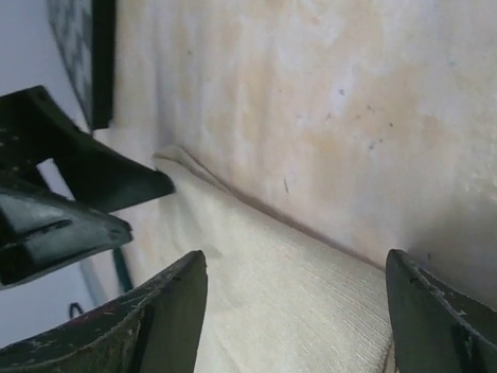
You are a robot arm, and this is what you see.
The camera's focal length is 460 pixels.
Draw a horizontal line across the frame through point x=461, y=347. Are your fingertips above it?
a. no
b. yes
b. yes
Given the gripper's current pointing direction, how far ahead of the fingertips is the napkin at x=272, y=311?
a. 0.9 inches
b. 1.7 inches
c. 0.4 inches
a. 0.9 inches
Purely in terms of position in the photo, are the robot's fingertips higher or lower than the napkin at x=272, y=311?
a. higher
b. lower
a. higher
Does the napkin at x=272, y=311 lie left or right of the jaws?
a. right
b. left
b. left
